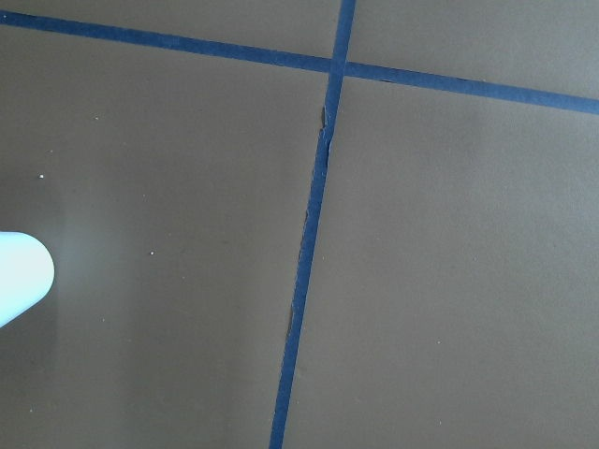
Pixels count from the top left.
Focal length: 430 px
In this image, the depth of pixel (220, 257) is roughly 32.8 cm.
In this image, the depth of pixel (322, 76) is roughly 31.3 cm.
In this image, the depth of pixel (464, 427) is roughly 33.7 cm.
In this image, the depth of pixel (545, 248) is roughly 32.2 cm.
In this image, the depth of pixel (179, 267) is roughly 32.9 cm.
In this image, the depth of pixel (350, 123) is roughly 31.6 cm.
